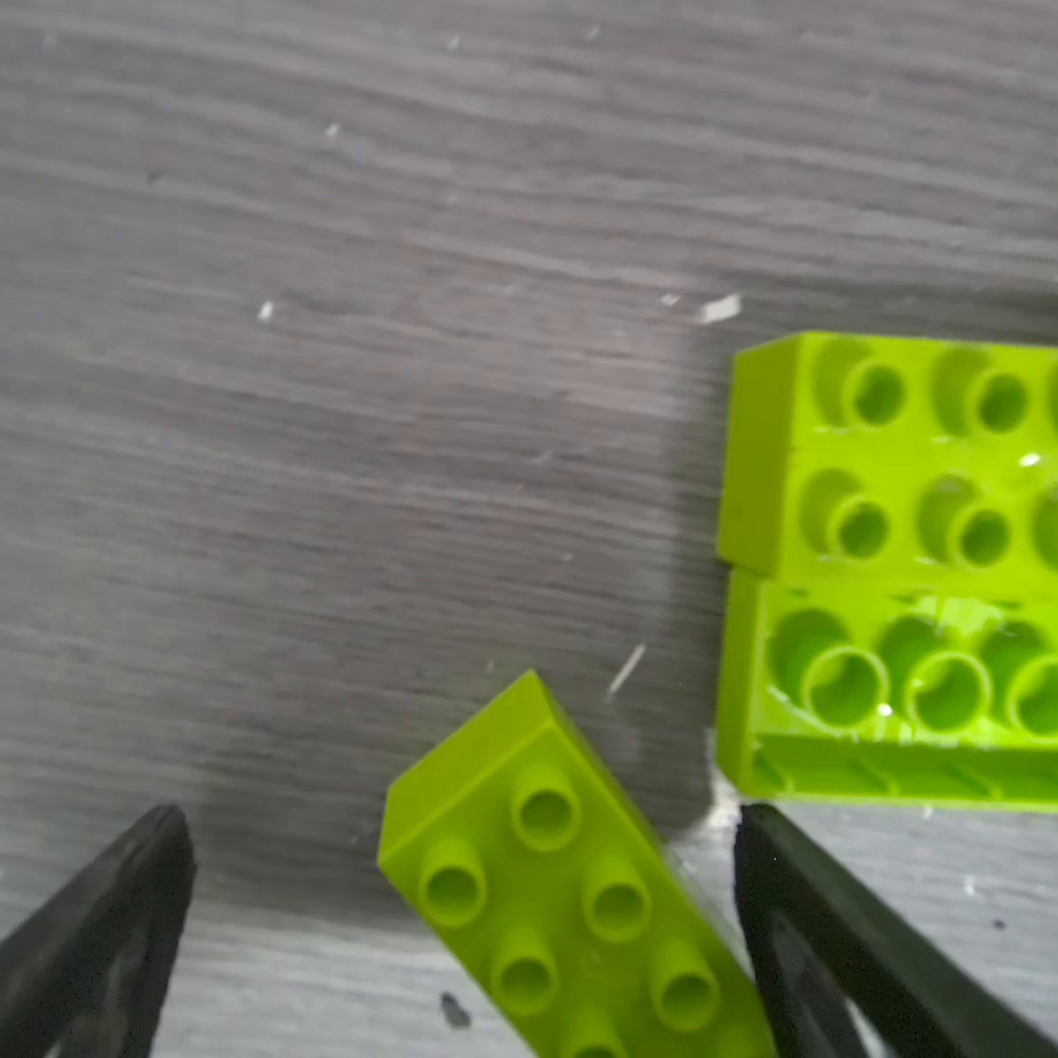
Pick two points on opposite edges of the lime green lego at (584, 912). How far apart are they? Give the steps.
True span ≈ 2.9 cm
Opposite edges: (484, 988), (660, 855)
Apparent span = √((660 - 484)² + (988 - 855)²) = 221 px
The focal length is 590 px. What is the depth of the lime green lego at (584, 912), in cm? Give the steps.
Depth = focal length · true span / apparent span = 590 · 2.9 / 221 = 7.7 cm
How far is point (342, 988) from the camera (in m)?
0.106
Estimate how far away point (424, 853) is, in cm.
8.2
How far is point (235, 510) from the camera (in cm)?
9.7
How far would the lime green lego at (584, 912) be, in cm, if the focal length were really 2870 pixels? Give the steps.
Depth = focal length · true span / apparent span = 2870 · 2.9 / 221 = 37.7 cm
